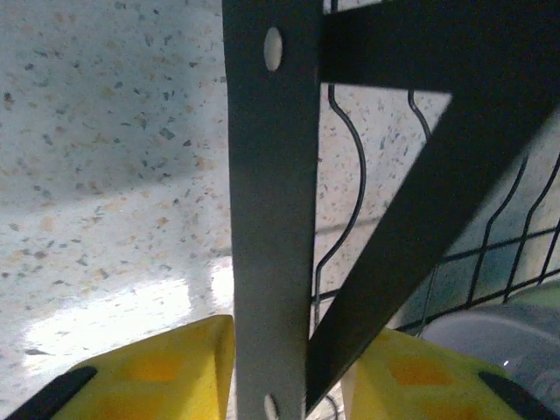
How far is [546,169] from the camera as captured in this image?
0.23m

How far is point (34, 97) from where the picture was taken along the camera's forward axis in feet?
0.33

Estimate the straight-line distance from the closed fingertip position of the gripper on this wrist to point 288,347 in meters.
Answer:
0.01

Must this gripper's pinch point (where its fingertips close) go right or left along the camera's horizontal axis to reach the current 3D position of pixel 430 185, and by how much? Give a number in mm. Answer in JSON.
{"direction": "right", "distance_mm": 19}

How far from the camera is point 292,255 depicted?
0.241ft

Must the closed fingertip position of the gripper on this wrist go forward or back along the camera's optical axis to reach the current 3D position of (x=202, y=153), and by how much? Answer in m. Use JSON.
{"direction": "forward", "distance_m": 0.033}

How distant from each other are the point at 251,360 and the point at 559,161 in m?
0.24

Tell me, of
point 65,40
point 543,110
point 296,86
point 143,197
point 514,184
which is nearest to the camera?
point 543,110

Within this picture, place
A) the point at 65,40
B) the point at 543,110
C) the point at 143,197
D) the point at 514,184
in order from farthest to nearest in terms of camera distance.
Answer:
the point at 514,184 > the point at 143,197 > the point at 65,40 > the point at 543,110

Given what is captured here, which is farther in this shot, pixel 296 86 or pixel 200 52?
pixel 200 52

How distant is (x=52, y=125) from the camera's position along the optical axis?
104 mm

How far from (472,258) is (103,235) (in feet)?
0.71

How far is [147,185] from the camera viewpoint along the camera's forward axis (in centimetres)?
12.1

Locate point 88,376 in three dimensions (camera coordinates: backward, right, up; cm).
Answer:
(-6.1, -3.4, -3.0)

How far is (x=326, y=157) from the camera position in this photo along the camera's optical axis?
15.0cm

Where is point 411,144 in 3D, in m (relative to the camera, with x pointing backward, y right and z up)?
(-0.168, 0.065, 0.032)

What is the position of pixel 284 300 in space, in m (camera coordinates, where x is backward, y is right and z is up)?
(-0.079, 0.001, -0.021)

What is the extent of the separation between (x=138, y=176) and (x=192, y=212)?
0.02 meters

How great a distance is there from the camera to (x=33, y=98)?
0.327 feet

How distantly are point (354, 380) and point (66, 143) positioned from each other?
10.8 cm

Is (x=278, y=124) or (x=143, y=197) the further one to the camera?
(x=143, y=197)

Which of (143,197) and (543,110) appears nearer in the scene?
(543,110)

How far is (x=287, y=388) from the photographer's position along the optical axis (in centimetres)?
8.4

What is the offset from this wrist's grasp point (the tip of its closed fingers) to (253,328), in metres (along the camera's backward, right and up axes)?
(-0.005, -0.009, 0.000)

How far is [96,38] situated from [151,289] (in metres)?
0.09

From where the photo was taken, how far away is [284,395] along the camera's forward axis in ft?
0.28
